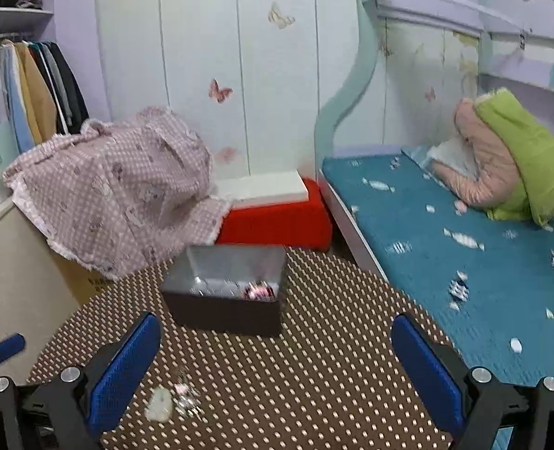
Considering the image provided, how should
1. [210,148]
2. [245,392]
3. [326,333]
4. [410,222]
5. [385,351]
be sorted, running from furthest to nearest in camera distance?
[210,148]
[410,222]
[326,333]
[385,351]
[245,392]

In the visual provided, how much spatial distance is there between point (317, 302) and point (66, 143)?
1.131 m

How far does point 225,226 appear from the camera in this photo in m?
1.362

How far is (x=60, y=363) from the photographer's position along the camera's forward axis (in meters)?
0.279

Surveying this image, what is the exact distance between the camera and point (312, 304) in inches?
14.59

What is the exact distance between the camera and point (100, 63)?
44.50 inches

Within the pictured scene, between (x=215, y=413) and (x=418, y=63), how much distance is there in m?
1.816

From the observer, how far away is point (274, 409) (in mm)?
246

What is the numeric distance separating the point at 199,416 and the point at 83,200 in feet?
2.671

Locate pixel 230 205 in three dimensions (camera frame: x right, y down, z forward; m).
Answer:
(-0.220, -0.095, 1.361)

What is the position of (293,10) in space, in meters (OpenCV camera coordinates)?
(0.087, -1.101, 1.172)

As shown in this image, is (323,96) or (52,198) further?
(323,96)

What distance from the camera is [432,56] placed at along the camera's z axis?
4.314 feet

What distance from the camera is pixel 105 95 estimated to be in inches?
48.29

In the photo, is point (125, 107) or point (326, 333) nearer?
point (326, 333)

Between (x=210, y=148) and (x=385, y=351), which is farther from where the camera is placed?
(x=210, y=148)

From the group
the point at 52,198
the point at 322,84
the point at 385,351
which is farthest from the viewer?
the point at 322,84

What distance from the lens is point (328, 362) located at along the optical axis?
290mm

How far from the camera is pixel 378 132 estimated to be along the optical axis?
155.5 centimetres

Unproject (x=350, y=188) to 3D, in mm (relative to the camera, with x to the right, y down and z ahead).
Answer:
(335, -167, 1285)

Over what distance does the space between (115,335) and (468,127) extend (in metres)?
1.472

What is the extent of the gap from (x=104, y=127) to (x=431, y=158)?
1626 mm

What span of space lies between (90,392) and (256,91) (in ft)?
5.020
